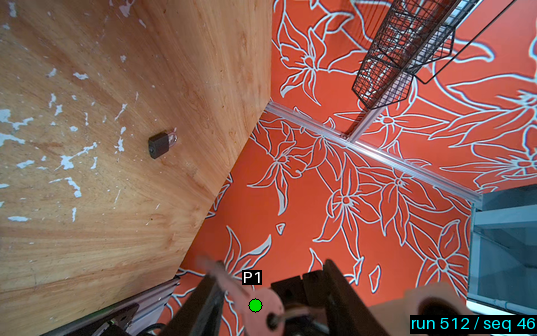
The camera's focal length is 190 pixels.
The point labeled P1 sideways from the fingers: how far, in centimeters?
left 0.6

